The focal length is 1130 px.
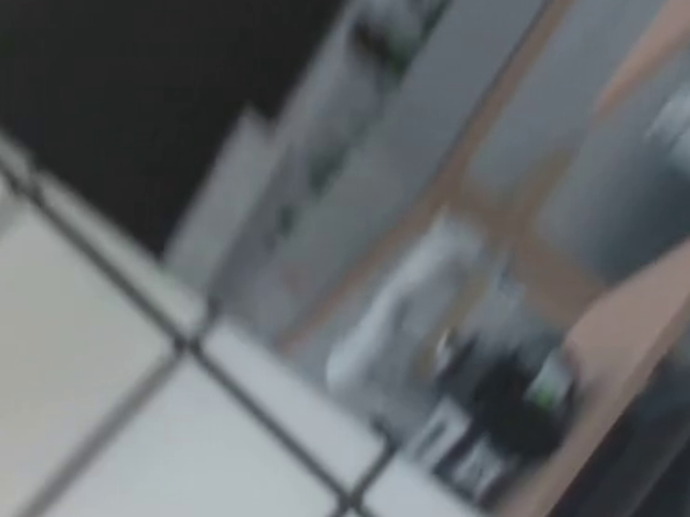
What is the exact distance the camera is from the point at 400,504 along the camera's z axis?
216mm

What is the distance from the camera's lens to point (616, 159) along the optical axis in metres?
0.241

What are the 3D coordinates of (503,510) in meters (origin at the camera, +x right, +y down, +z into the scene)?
(0.030, 0.048, 0.216)

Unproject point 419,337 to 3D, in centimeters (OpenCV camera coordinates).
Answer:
(1.5, 1.6, 22.2)

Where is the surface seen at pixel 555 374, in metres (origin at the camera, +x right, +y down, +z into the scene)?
(0.042, 0.023, 0.226)

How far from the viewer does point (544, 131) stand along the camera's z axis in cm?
23.8

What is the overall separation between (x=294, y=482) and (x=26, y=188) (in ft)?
0.246

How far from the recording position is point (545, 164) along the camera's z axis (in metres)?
0.236

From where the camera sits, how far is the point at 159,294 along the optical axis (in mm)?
215

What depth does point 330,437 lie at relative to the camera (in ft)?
0.709

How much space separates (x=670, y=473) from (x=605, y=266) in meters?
0.043

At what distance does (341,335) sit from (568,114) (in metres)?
0.070

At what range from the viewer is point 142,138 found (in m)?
0.217

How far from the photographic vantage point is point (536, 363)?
0.225 metres

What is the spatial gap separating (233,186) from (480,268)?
0.052 meters

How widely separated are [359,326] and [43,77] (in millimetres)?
77

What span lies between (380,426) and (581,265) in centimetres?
5.5

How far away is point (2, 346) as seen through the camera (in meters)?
0.206
